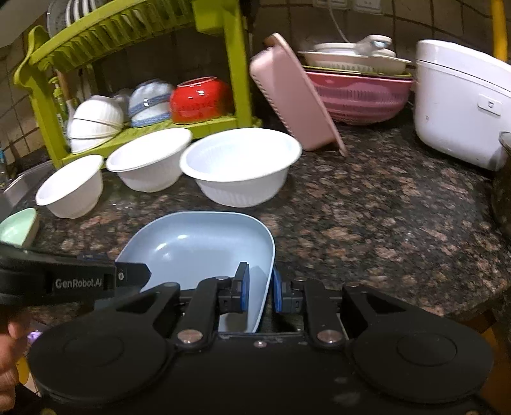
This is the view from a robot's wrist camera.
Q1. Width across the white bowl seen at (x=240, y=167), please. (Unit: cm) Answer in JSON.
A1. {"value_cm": 10.0}

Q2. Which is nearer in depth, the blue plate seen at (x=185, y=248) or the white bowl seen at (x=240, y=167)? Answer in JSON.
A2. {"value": "blue plate"}

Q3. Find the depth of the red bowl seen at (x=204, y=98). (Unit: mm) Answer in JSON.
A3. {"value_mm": 338}

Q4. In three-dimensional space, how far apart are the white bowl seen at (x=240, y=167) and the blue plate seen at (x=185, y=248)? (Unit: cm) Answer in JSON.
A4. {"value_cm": 14.3}

